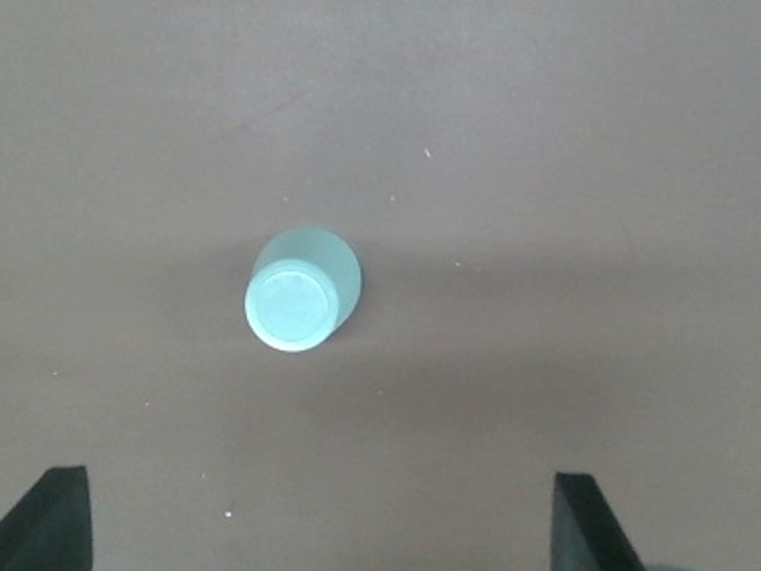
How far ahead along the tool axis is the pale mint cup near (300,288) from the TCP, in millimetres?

301 mm.

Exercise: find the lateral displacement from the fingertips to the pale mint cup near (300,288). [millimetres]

34 mm to the left.

